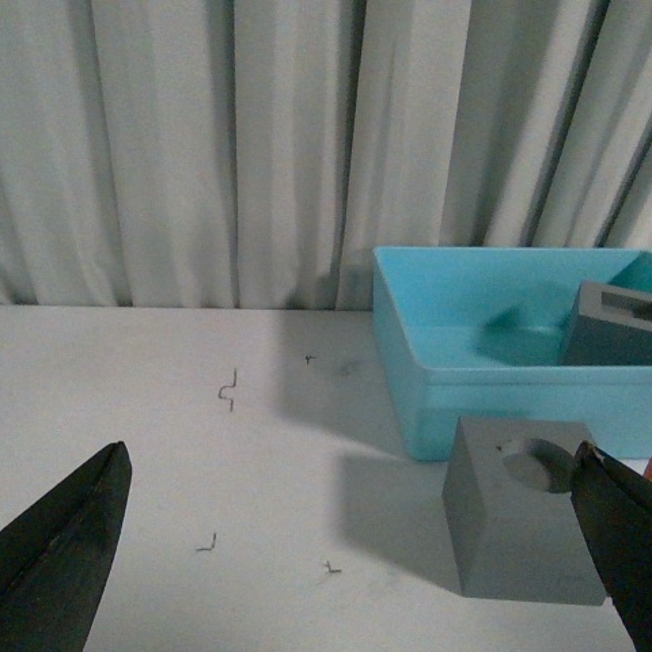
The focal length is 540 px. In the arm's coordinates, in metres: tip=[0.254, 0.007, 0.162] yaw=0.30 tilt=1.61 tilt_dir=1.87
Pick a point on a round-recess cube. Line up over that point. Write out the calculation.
Round-recess cube: pixel (519, 510)
Spot straight below the gripper: below the image
Gap right in the image ≈ 0.131 m
Gap up in the image ≈ 0.151 m
Image right, in the arm's axes = (cos(yaw), sin(yaw)) = (cos(0.30), sin(0.30)) = (0.955, 0.296)
Image up, in the arm's axes = (-sin(yaw), cos(yaw)) = (-0.296, 0.955)
Move = gap right × image right + gap up × image up = 0.131 × (0.955, 0.296) + 0.151 × (-0.296, 0.955) = (0.080, 0.183) m
Target = tip + move = (0.254, 0.007) + (0.080, 0.183) = (0.334, 0.190) m
Length of the move = √(0.080² + 0.183²) = 0.200 m
Lined up to begin with (within 0.02 m)? 0.200 ≥ 0.02, so no
